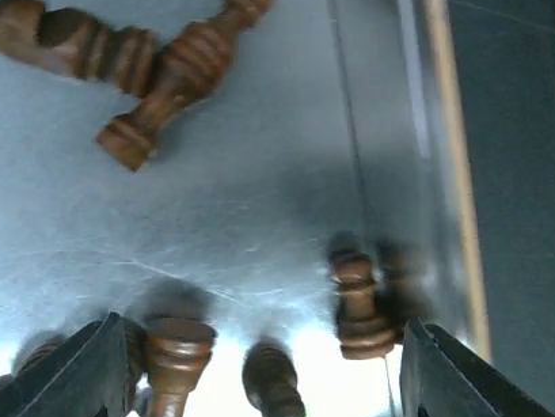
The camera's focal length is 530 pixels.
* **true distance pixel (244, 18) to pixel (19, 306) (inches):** 3.6
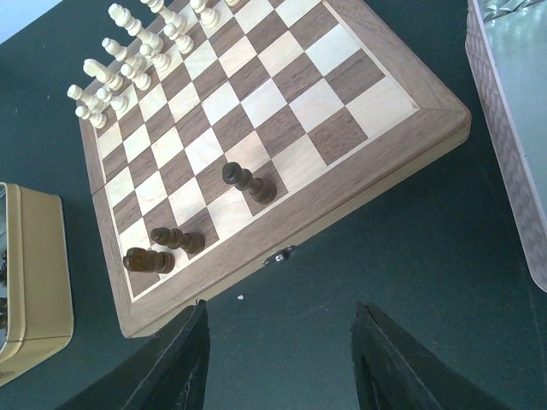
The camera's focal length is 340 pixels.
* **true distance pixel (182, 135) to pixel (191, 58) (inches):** 3.1
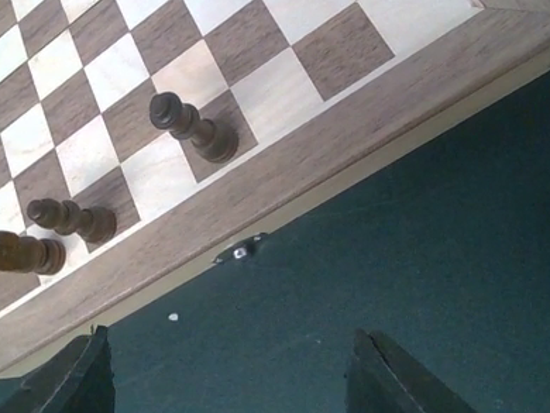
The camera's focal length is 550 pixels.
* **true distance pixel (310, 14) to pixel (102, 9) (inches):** 4.5
